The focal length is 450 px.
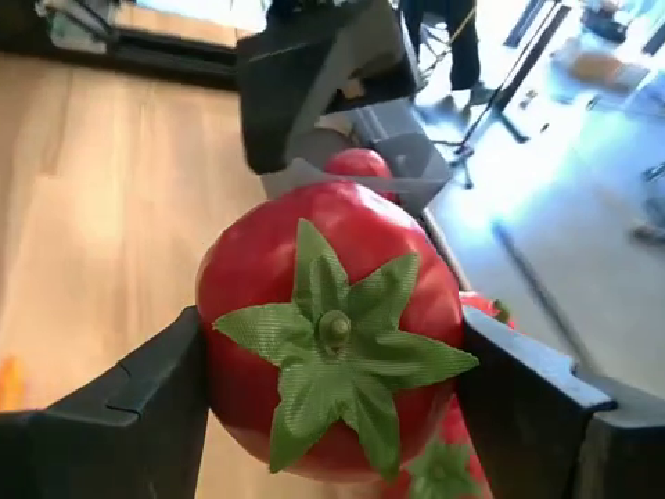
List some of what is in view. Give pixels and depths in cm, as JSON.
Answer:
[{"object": "round red tomato", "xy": [327, 327], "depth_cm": 8.5}]

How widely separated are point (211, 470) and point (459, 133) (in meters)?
2.748

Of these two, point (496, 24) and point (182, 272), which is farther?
point (496, 24)

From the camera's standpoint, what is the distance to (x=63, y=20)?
17.29 inches

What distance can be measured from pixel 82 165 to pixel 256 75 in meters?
0.278

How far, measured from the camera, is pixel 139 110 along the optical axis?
0.437m

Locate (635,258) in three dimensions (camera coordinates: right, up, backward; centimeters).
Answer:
(155.4, -4.8, -240.6)

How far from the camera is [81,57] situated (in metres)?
0.447

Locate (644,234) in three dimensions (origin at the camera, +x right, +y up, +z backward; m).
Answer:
(1.751, 0.080, -2.631)

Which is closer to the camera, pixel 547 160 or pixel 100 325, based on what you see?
pixel 100 325

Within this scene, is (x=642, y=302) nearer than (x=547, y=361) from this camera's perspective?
No

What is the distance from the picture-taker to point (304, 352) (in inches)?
3.35

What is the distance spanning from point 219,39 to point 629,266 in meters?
2.420

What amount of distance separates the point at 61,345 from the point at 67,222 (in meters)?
0.104

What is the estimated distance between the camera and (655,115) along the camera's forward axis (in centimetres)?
422.7

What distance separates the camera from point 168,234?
0.342 meters

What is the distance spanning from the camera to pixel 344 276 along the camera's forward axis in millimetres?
88

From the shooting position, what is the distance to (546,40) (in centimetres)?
281.8
